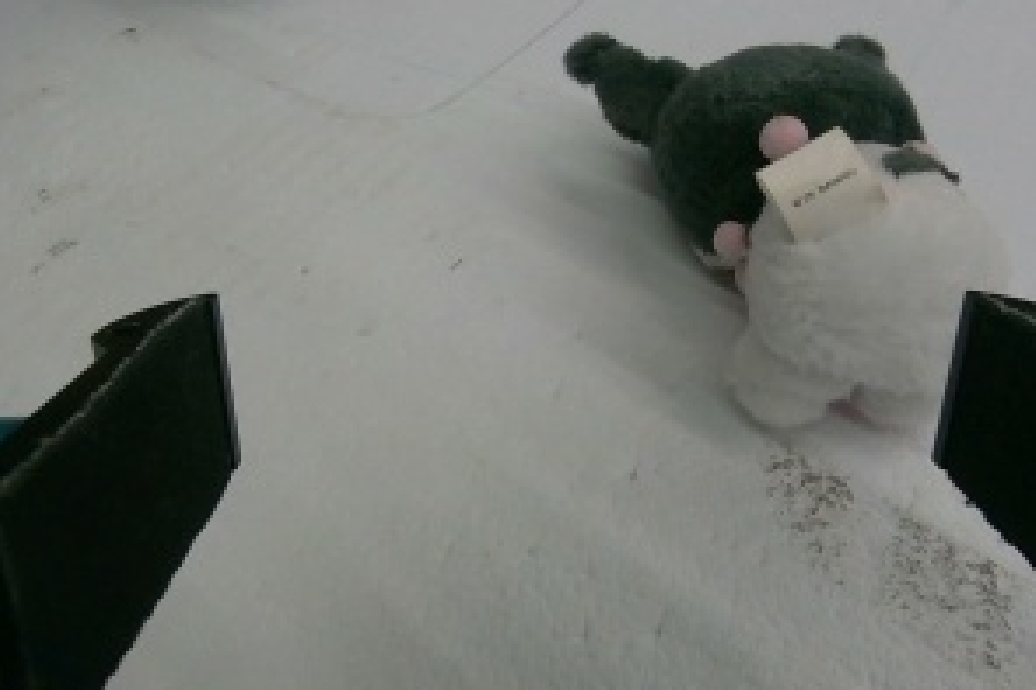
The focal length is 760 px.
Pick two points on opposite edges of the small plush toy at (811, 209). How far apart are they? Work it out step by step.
Real size ≈ 9.4 cm
Endpoints: (731, 55), (922, 421)
Size in the image = √((922 − 731)² + (421 − 55)²) = 413 px
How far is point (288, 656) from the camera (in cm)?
14.6
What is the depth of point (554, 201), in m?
0.23
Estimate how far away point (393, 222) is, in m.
0.23
